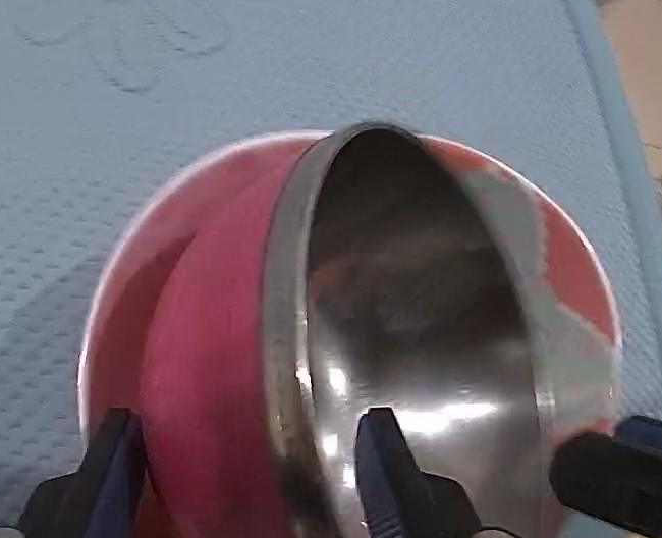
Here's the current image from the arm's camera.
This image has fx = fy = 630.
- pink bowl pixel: (212, 319)
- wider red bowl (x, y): (559, 256)
